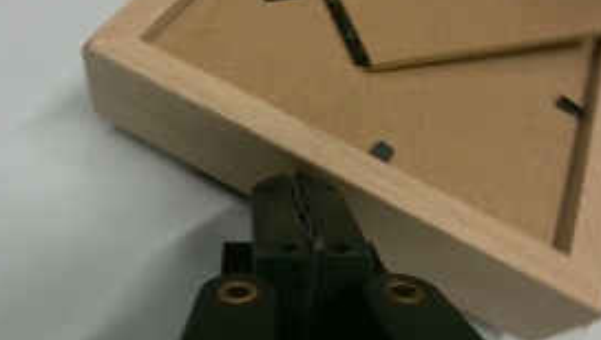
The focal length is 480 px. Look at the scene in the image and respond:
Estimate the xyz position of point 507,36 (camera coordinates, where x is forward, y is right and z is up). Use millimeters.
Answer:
(143, 57, 37)

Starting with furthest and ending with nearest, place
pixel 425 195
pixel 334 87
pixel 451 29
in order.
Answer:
pixel 451 29 > pixel 334 87 > pixel 425 195

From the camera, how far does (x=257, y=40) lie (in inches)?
4.74

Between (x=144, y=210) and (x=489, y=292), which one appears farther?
(x=144, y=210)

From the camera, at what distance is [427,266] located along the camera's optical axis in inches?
3.90

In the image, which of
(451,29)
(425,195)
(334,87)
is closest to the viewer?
(425,195)

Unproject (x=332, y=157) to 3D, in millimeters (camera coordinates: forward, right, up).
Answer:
(94, 6, 2)

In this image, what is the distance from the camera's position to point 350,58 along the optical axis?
0.410ft

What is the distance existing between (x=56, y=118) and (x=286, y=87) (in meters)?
0.066

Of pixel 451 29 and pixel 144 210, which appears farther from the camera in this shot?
pixel 451 29

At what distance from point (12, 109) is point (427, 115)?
0.359 ft

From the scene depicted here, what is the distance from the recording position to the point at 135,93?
0.110 meters

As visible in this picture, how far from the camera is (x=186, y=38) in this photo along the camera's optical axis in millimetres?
119

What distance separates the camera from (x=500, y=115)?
0.441 feet

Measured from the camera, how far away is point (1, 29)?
14.0cm

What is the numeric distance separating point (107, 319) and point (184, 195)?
0.121 feet

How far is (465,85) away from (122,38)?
0.292ft

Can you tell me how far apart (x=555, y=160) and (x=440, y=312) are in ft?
0.260

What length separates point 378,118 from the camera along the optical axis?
11.4 centimetres

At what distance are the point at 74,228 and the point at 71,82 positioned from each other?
48mm

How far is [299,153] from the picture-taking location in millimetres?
93

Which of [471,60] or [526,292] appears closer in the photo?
[526,292]

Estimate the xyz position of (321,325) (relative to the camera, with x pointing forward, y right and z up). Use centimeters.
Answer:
(7.4, 0.3, -2.4)
